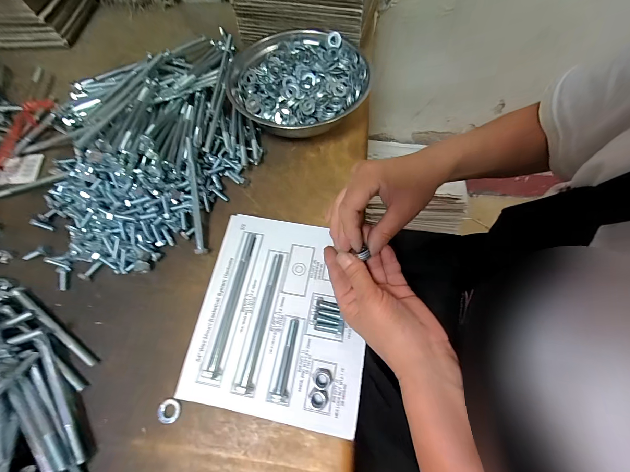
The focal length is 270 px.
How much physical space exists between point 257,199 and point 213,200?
0.066 metres

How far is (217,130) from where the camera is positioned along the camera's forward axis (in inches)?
17.72

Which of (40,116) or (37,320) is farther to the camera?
(40,116)

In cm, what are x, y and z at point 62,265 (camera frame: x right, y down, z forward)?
(-33.7, 4.0, 36.0)

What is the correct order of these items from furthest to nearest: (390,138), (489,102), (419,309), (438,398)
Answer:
(390,138) > (489,102) > (419,309) > (438,398)

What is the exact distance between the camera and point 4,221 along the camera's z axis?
1.328 feet

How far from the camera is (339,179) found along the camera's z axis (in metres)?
0.402

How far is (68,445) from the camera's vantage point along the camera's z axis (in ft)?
0.901

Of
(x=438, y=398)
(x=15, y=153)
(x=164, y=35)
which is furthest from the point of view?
(x=164, y=35)

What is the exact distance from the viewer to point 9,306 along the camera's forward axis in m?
0.342

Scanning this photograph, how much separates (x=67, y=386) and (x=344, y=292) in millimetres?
331

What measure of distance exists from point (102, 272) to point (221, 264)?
166mm

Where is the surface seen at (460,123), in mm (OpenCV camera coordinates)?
(486, -376, 897)

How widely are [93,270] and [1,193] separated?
0.234m

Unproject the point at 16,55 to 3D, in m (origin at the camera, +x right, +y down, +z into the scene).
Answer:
(-0.637, -0.386, 0.574)

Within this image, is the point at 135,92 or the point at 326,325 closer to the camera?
the point at 326,325

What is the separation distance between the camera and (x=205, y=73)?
1.605ft

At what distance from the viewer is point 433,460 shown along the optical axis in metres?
0.196

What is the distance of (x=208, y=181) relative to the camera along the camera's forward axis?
402 mm

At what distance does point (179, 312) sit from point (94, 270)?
136 millimetres

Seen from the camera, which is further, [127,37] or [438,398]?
[127,37]

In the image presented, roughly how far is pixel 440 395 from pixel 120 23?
0.897m

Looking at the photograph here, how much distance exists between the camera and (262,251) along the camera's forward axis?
1.148ft
